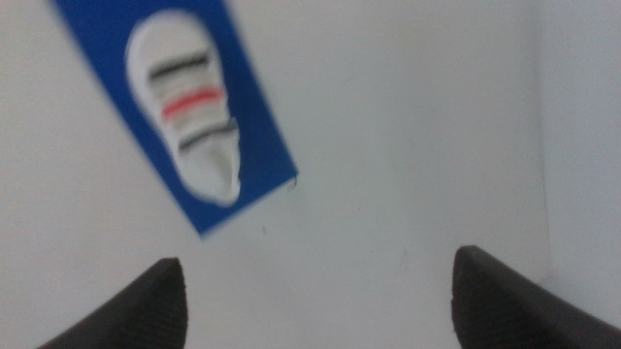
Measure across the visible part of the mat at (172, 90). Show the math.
True size ≈ 9.8 cm
Endpoints: (124, 120), (243, 47)
Apparent size = sqrt((243 - 124)^2 + (120 - 47)^2) = 140 px
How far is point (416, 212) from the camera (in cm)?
51.0
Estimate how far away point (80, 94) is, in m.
0.283
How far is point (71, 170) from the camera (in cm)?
29.7
